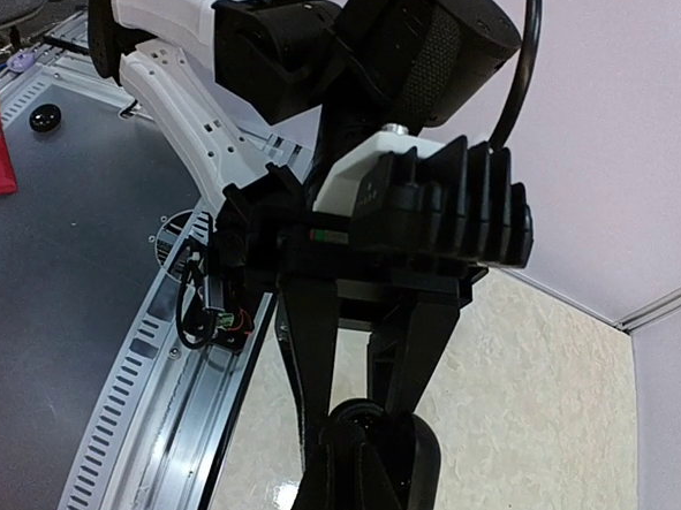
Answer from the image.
- point (182, 389) camera range: 35 cm
- point (348, 167) camera range: 12 cm
- point (118, 155) camera range: 45 cm
